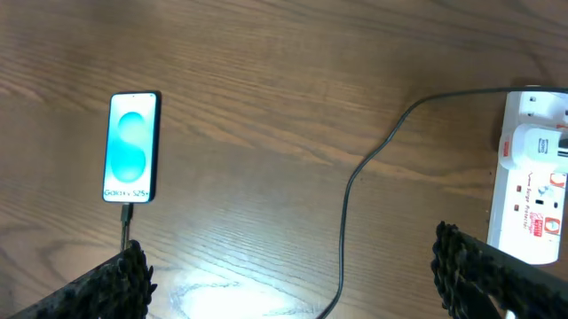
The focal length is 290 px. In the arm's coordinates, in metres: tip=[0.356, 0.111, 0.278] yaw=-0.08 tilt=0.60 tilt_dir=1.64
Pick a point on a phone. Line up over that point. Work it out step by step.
Phone: at (133, 134)
Where the gripper would land: (304, 221)
Offset right in the image ≈ -0.241 m
Offset up in the image ≈ 0.119 m
Image right, in the arm's axes = (cos(yaw), sin(yaw)) = (cos(-0.08), sin(-0.08)) = (0.997, -0.080)
Image up, in the arm's axes = (-sin(yaw), cos(yaw)) = (0.080, 0.997)
Move = offset right × image right + offset up × image up = -0.241 × (0.997, -0.080) + 0.119 × (0.080, 0.997) = (-0.231, 0.138) m
New position = tip + move = (0.356, 0.111) + (-0.231, 0.138) = (0.125, 0.249) m
Length of the move = √((-0.231)² + 0.138²) = 0.269 m
Lined up before the move (within 0.02 m)? 0.269 ≥ 0.02, so no
